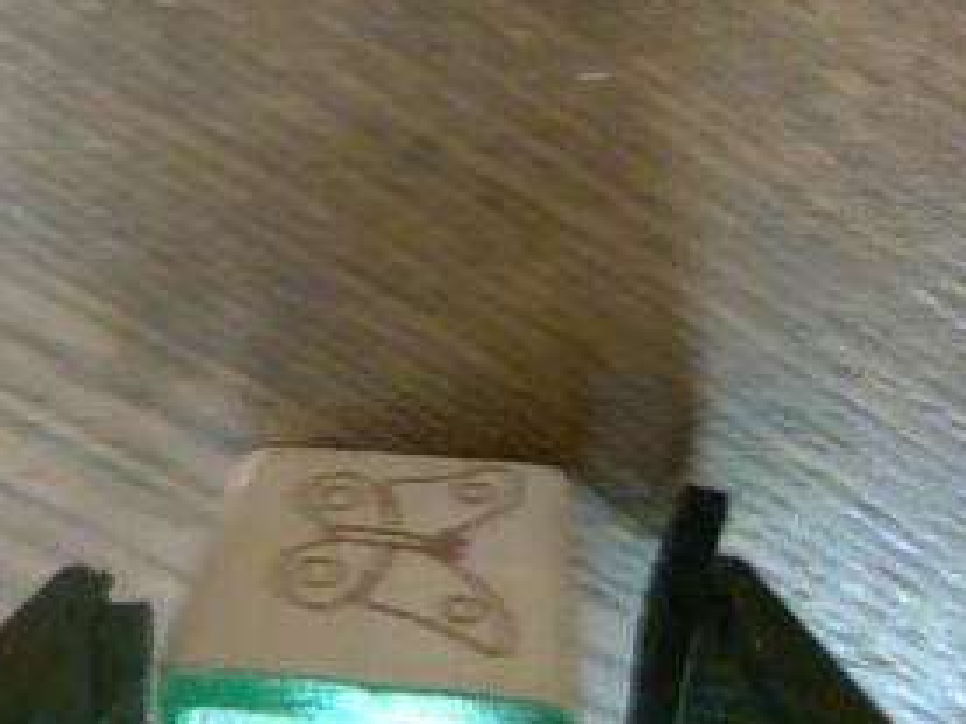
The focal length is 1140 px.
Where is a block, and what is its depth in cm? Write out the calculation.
Location: (372, 652)
Edge pixels: (169, 648), (575, 648)
Apparent span = 575 - 169 = 406 px
Actual span ≈ 3.0 cm
Depth = focal length · actual span / apparent span = 1140 · 3.0 / 406 = 8.4 cm
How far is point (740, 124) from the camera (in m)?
0.091
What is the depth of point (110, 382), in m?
0.108
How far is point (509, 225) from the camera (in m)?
0.097
